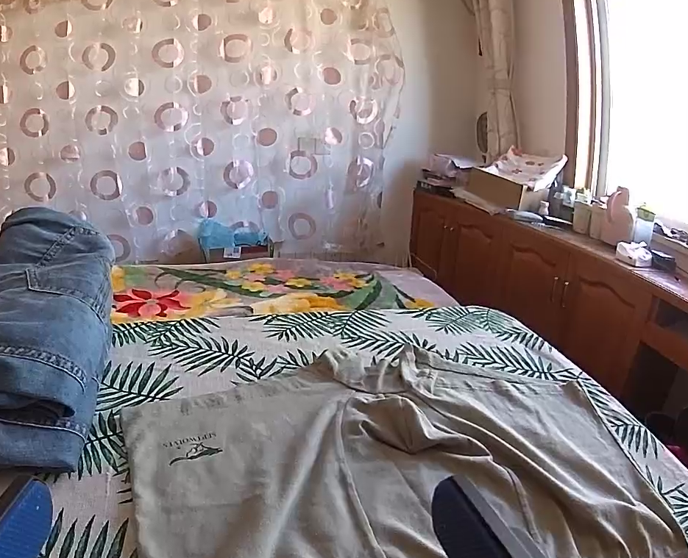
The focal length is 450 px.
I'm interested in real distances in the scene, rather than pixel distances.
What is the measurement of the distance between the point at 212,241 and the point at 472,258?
1.201m

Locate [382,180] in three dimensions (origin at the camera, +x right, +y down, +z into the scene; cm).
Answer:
(21.1, -51.4, 234.7)

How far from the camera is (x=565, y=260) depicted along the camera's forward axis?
5.059 ft

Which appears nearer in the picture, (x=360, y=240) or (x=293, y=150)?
(x=293, y=150)

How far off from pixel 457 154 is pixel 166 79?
1.558 meters

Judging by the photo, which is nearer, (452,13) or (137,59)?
(137,59)

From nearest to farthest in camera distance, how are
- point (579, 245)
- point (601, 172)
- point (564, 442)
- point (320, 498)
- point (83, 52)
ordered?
point (320, 498) < point (564, 442) < point (579, 245) < point (83, 52) < point (601, 172)

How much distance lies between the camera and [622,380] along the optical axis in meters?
1.300

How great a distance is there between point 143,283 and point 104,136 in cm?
97.1

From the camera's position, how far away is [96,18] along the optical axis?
162.5 centimetres

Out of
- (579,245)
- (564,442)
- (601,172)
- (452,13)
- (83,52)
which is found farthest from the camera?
(452,13)

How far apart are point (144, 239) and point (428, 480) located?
2018mm

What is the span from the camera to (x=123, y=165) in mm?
1885

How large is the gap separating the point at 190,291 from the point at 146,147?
3.305 feet

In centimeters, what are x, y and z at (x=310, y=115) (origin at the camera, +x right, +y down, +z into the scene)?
(-13.2, -79.8, 212.6)

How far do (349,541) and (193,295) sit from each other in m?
1.110

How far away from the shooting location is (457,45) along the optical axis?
7.489ft

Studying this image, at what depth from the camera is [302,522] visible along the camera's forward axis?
0.251 m

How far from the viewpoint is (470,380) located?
1.471 ft

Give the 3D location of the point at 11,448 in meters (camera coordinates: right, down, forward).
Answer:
(-0.214, 0.106, 0.223)

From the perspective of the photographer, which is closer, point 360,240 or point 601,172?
point 601,172

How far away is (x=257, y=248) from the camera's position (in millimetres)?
2088

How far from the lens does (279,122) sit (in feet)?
6.855
